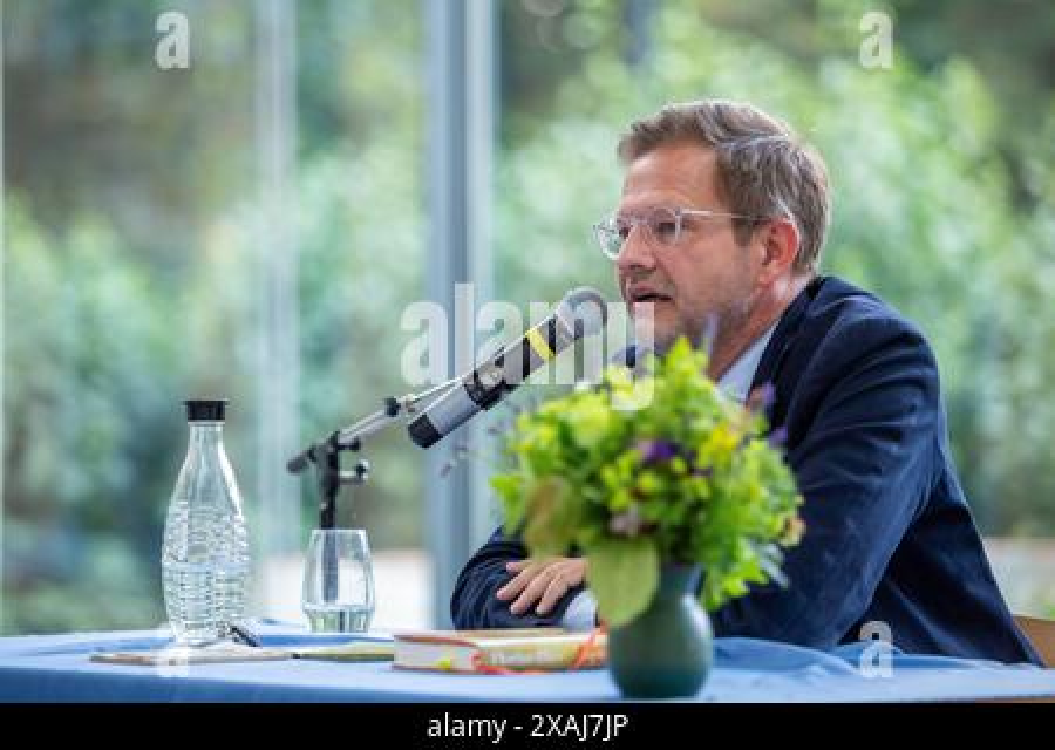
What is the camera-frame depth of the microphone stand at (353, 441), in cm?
504.7
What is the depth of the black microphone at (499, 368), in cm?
460.2
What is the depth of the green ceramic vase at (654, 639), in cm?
333.2
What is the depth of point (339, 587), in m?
5.051
